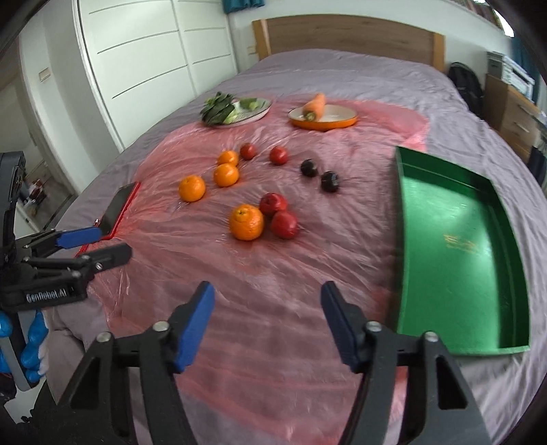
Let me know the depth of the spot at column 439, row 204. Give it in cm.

23.3 cm

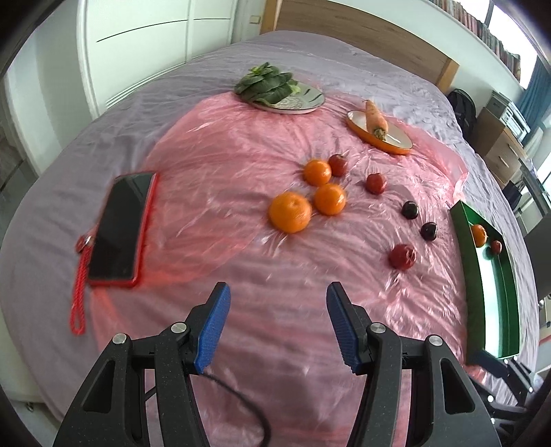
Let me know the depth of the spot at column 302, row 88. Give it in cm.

45.9 cm

